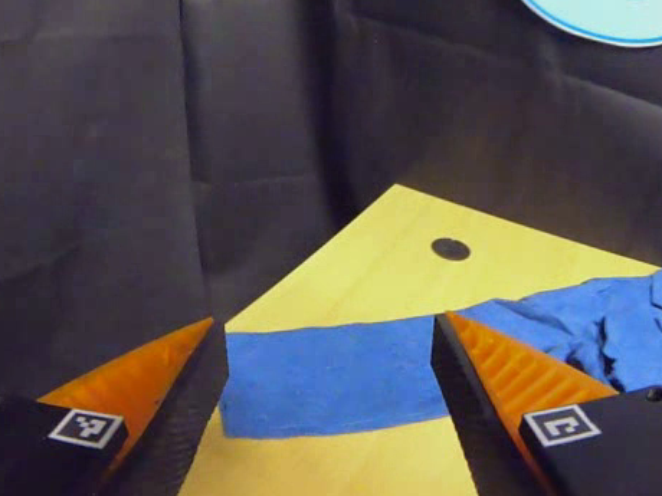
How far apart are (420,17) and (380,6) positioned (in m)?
0.060

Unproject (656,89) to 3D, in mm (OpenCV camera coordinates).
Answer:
(414, -200, 439)

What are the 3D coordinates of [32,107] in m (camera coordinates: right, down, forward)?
(-0.396, -0.190, 0.486)

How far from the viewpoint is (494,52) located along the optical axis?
0.511m

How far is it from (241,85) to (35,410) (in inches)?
25.80

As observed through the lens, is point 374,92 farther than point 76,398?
Yes

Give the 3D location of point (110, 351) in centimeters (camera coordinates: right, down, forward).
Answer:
(-40.0, 23.4, 76.6)

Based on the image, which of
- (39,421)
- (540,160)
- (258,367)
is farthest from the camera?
(540,160)

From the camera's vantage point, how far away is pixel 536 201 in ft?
2.032

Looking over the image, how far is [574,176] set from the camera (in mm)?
567

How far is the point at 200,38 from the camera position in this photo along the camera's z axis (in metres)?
0.588

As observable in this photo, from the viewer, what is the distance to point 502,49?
19.84 inches

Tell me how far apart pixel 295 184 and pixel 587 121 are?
481mm

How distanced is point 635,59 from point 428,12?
0.928ft

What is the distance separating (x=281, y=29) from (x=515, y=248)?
491 millimetres

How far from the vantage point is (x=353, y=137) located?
27.09 inches

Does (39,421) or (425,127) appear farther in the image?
(425,127)

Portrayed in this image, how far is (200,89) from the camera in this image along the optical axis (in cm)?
64.2

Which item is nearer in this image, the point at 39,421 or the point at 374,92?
the point at 39,421

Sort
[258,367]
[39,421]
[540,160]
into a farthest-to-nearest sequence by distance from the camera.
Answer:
[540,160]
[258,367]
[39,421]

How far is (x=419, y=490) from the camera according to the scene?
0.306m

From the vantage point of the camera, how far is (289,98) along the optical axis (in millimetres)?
673

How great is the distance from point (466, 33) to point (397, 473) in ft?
1.838
